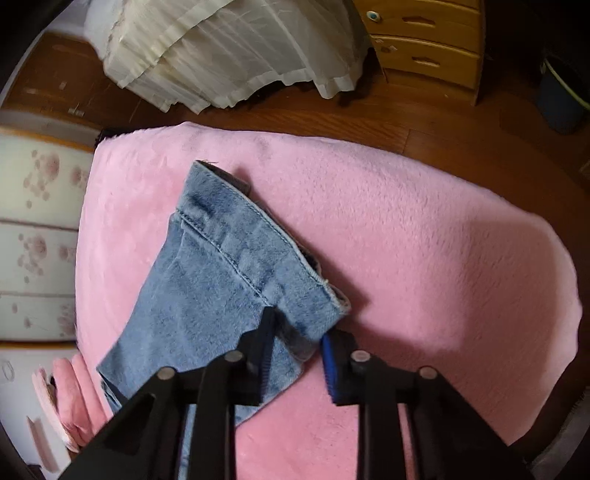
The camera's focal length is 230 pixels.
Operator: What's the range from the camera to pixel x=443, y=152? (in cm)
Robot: 49.6cm
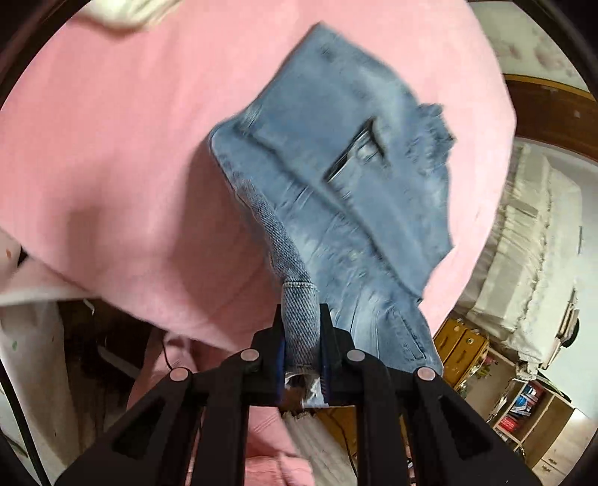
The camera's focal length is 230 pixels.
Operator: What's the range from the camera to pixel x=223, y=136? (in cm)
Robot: 22.7cm
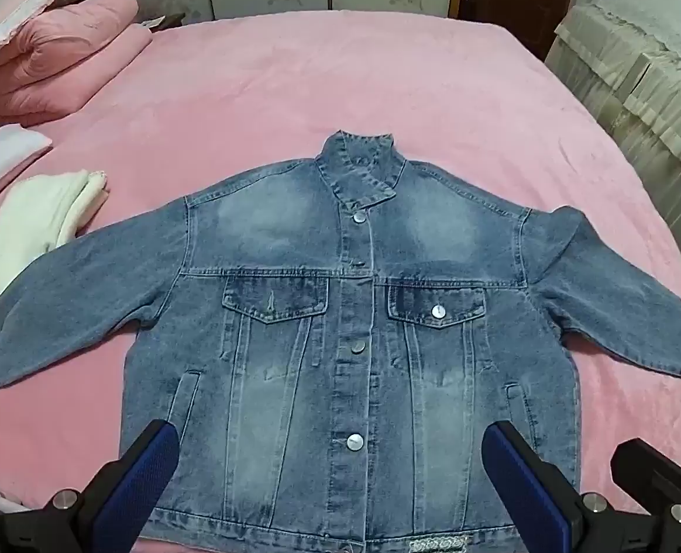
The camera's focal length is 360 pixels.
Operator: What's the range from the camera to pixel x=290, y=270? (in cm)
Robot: 44.5cm
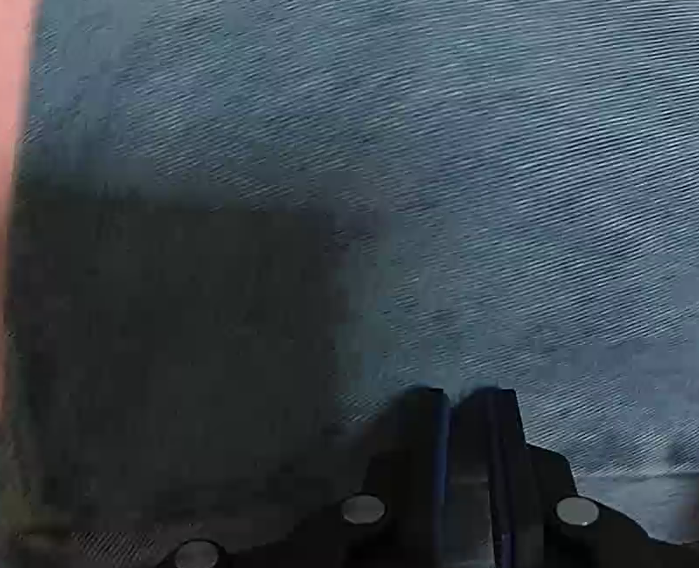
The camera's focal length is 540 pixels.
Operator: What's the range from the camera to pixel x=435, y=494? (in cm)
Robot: 11.7cm
